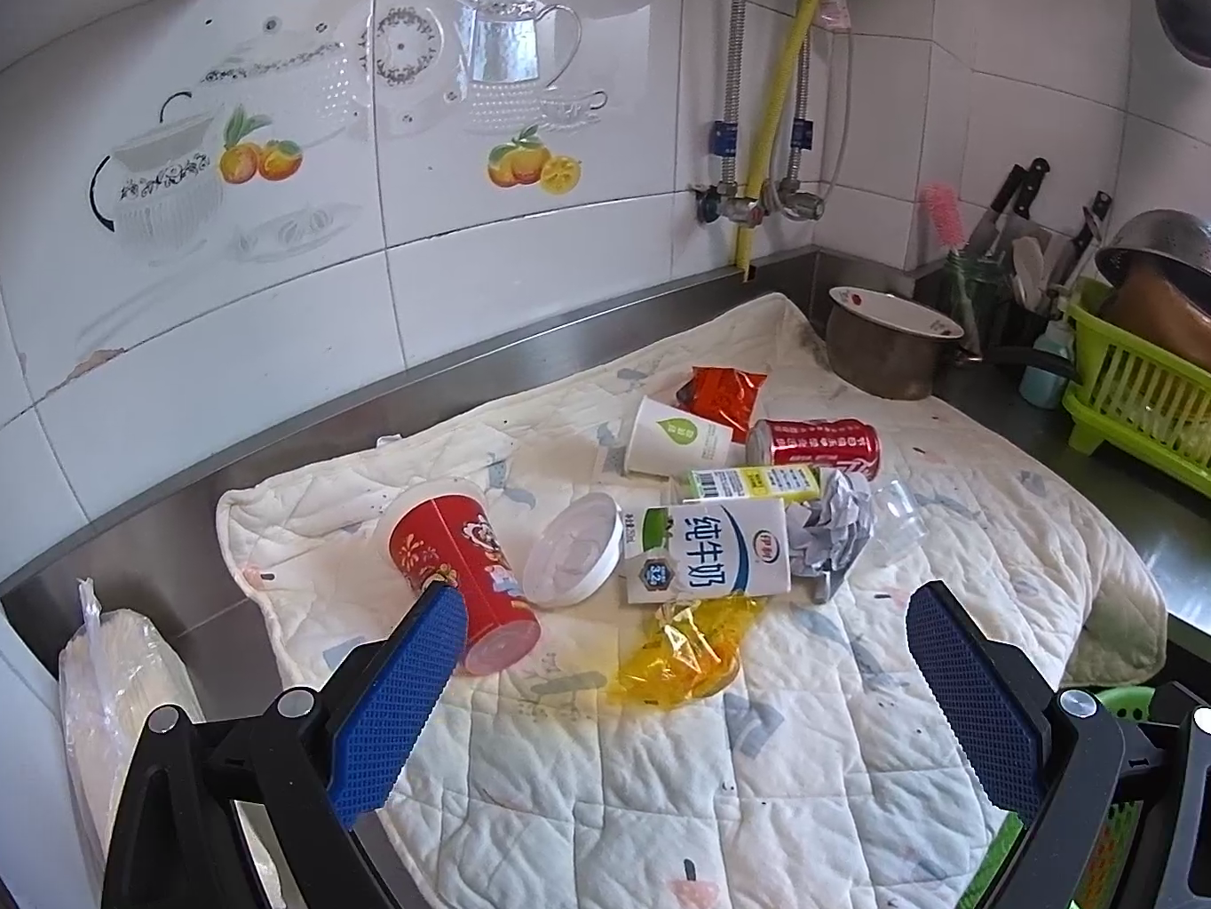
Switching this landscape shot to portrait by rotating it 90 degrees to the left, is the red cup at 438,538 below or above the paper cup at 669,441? Below
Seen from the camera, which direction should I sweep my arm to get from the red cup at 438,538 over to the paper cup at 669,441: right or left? Right
